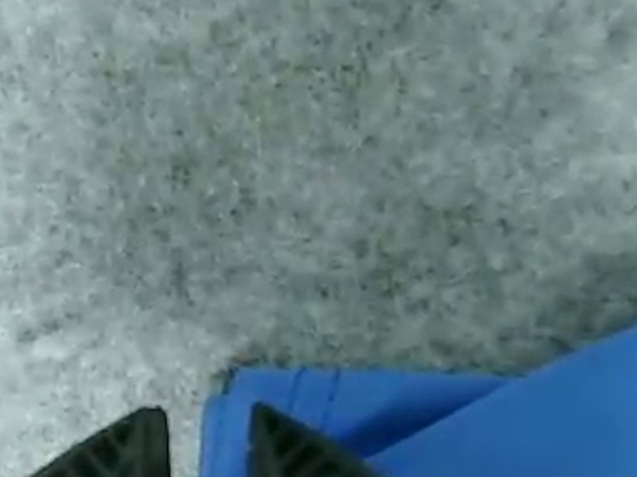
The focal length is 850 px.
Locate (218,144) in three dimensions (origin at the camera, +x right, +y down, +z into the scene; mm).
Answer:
(-16, -15, 139)

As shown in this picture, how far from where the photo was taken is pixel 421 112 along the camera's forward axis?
5.50 inches

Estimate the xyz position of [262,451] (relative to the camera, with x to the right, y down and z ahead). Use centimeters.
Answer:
(-0.8, 3.0, 11.9)

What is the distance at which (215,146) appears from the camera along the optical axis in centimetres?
13.9

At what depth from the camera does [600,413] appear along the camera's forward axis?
0.129 m

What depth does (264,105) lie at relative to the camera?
139mm

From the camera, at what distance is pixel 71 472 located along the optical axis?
0.106 metres

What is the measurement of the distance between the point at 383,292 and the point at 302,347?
0.053ft

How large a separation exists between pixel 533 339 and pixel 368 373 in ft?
0.090

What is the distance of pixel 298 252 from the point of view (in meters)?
0.141

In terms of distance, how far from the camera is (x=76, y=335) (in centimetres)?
14.2

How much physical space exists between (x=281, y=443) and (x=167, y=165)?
0.162ft

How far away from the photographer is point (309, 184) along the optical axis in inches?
5.53

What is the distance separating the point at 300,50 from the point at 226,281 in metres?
0.039

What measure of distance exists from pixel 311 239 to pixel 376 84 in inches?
1.04

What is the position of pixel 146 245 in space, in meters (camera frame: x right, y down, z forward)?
(-0.028, 0.001, 0.140)

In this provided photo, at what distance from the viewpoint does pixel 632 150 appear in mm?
141
